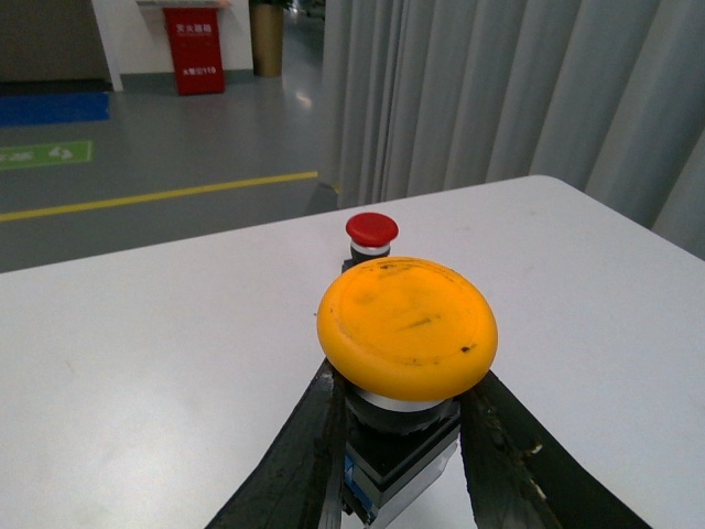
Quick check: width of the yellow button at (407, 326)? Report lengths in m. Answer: 0.036
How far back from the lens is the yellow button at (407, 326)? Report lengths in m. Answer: 0.084
